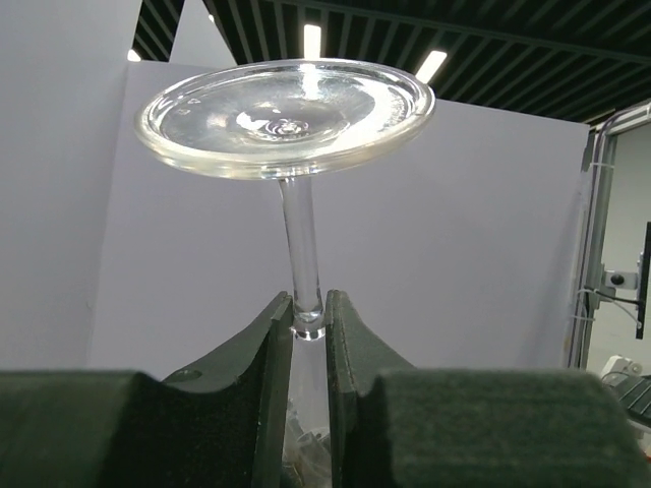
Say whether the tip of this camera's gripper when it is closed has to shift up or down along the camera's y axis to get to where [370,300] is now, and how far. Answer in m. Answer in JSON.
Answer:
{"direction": "down", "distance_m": 0.088}

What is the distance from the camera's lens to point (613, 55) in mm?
2355

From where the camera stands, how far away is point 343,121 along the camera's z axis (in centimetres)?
11.8

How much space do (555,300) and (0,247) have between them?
3.327 feet

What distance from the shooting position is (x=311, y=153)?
99 millimetres

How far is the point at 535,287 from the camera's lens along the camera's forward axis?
33.36 inches

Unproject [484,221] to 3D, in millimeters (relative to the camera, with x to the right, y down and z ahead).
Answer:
(327, -60, 837)

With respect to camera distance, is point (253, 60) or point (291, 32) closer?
point (291, 32)

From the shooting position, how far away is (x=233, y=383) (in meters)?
0.066

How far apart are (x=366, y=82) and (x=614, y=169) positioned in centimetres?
93.2

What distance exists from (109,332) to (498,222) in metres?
0.863

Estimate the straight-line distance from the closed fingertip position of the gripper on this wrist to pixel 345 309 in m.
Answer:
0.032

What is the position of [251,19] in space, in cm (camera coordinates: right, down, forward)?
(-54.1, -160.2, 276.0)

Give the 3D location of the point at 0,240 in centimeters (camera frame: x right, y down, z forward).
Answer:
(-48.2, -1.3, 57.8)

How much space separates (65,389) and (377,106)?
11.2 centimetres

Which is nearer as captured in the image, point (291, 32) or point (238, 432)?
point (238, 432)

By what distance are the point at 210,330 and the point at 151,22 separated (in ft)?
9.900

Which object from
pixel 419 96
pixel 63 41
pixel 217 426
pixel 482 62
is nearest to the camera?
pixel 217 426

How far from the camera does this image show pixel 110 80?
0.770 metres

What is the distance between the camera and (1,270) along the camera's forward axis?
23.18 inches

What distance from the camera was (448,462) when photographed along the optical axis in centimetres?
2.9

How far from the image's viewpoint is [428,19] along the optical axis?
2.301 meters

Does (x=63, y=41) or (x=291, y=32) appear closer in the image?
(x=63, y=41)

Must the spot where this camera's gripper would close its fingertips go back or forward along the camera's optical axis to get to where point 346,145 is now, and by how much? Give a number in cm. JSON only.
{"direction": "back", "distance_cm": 4.9}

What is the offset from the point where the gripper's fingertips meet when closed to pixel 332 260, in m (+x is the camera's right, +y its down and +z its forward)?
(0.013, 0.005, 0.683)

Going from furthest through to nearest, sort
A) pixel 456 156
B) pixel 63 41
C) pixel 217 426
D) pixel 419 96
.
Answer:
pixel 456 156 → pixel 63 41 → pixel 419 96 → pixel 217 426

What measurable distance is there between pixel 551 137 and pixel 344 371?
3.051ft
